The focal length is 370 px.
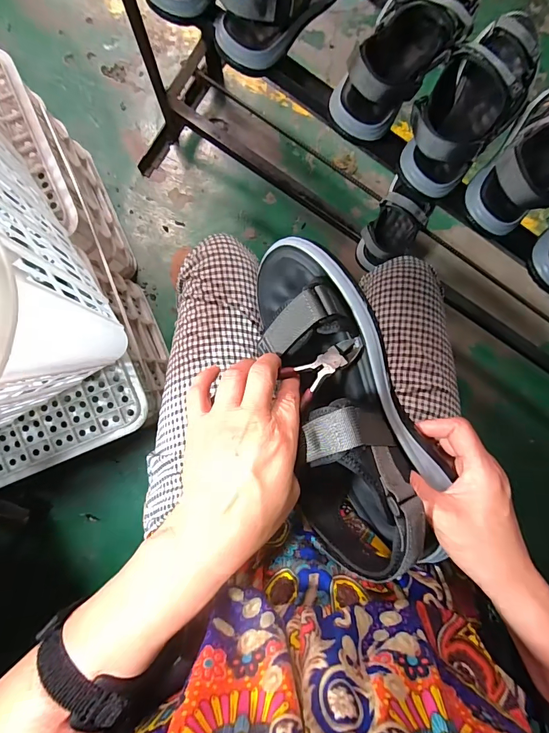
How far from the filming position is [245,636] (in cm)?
24.0

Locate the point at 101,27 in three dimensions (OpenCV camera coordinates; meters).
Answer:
(-0.419, -0.819, 0.886)

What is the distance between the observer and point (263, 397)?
10.12 inches

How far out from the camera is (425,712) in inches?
7.75

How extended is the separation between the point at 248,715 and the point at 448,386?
0.364 metres

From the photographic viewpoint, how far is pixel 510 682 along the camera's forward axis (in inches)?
11.55

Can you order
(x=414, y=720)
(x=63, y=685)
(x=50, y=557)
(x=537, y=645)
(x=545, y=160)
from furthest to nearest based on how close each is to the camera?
(x=50, y=557)
(x=545, y=160)
(x=537, y=645)
(x=63, y=685)
(x=414, y=720)

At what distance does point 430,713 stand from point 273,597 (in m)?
0.126

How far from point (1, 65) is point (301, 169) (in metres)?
0.632

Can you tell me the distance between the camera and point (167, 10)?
1.626 ft

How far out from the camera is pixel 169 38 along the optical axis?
0.898 metres

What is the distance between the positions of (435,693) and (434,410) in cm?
26.9

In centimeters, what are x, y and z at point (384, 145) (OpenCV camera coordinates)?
(16.3, -32.8, 54.5)

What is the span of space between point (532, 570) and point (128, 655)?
270 mm

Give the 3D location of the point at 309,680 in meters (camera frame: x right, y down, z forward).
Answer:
(0.020, 0.179, 0.209)

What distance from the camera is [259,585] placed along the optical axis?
29.3 centimetres

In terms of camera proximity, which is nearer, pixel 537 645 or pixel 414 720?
pixel 414 720

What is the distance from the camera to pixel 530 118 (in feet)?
1.696

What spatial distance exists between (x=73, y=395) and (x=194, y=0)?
1.964 feet

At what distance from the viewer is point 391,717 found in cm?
19.0

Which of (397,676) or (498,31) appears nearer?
(397,676)

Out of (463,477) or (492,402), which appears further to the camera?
(492,402)

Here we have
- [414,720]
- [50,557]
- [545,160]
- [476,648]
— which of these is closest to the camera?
[414,720]
